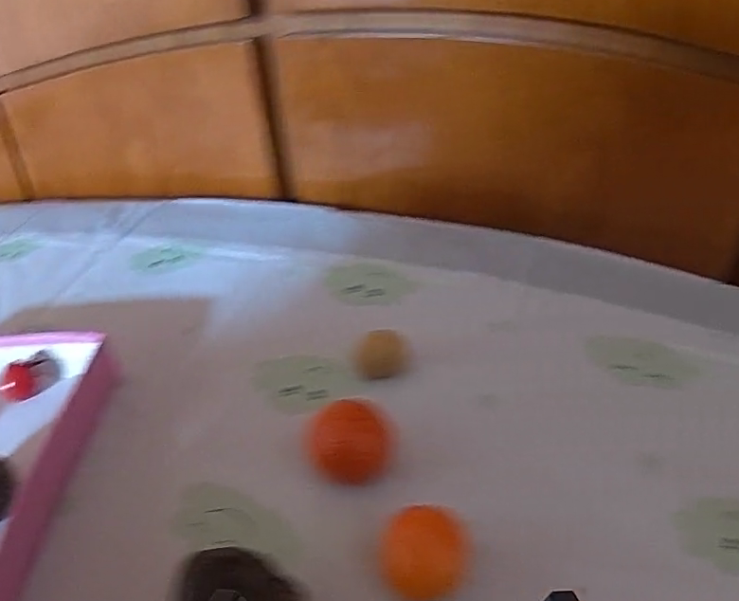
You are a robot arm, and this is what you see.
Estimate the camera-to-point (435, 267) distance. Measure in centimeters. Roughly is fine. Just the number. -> 40
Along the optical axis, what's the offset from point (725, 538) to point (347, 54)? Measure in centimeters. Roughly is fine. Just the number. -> 20
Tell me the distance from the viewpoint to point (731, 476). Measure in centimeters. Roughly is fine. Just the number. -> 24
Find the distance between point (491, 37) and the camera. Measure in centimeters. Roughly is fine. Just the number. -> 37
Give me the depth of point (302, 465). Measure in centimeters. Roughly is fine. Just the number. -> 27
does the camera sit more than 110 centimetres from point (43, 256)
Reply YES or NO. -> NO
